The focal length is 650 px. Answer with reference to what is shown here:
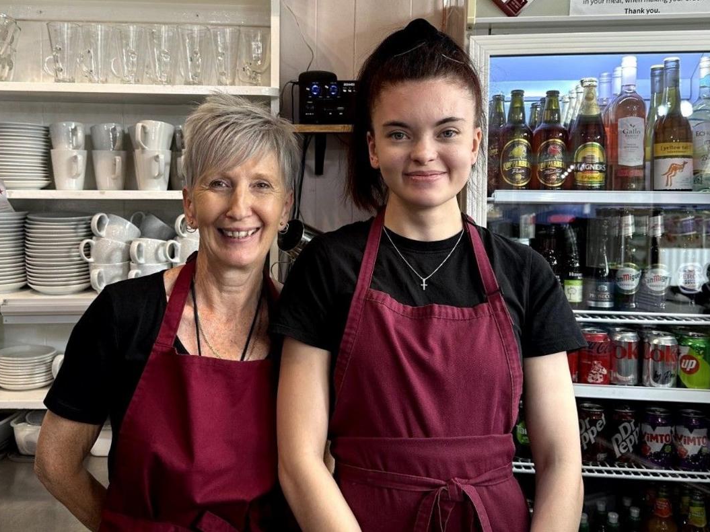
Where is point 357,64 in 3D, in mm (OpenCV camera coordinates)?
(10, -761, 2454)

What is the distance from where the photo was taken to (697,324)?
1960 millimetres

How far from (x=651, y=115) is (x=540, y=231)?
49 centimetres

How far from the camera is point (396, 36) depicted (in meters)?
1.14

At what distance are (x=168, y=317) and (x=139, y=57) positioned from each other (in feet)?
4.10

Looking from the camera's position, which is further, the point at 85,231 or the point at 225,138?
the point at 85,231

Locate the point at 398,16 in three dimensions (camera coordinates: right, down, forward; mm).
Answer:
(166, -948, 2470)

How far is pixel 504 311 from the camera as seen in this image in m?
1.10

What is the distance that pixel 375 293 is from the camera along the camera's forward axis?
3.56ft

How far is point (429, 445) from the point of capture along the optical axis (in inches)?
41.4

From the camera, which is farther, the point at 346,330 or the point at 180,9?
the point at 180,9

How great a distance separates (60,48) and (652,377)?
2129mm

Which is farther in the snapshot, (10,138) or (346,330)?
(10,138)

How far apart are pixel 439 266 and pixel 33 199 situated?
165 centimetres

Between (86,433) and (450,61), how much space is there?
925mm

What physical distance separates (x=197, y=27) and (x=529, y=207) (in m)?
1.22

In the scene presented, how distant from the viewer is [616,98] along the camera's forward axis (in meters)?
2.03

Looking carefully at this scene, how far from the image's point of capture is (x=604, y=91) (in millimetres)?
2029

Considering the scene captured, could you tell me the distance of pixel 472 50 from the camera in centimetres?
182

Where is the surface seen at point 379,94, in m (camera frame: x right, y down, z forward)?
(0.04, -0.29, 1.09)

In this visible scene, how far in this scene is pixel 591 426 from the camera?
2.10 m
